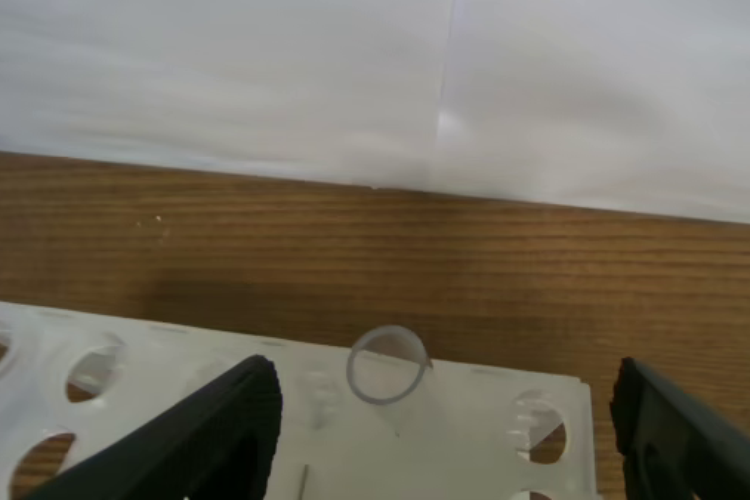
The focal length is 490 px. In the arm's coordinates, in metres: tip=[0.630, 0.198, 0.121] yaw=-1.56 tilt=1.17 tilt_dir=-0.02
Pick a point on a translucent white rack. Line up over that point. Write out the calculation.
Translucent white rack: pixel (438, 450)
Where the gripper would land: (434, 439)
Offset right in the image: about 0.001 m
Offset up in the image: about -0.002 m
Image right, in the arm's axes = (cos(yaw), sin(yaw)) = (cos(-1.56), sin(-1.56)) = (0.011, -1.000)
Image up, in the arm's axes = (-sin(yaw), cos(yaw)) = (1.000, 0.011)
Move = offset right * image right + offset up * image up = 0.001 * (0.011, -1.000) + (-0.002) * (1.000, 0.011) = (-0.002, -0.001) m
Target = tip + move = (0.630, 0.198) + (-0.002, -0.001) = (0.628, 0.197) m
Length of the move = sqrt((-0.002)^2 + (-0.001)^2) = 0.002 m
Lined up before moving (within 0.02 m)? 0.002 < 0.02, so yes
